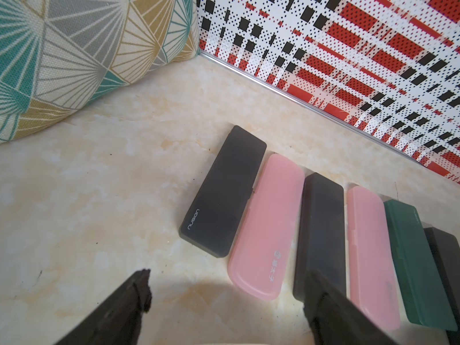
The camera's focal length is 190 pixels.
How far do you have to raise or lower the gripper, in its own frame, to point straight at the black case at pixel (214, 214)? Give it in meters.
Down: 0.077 meters.
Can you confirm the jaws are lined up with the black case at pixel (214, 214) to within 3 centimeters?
Nope.
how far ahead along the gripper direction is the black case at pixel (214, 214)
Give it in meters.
Roughly 0.142 meters.
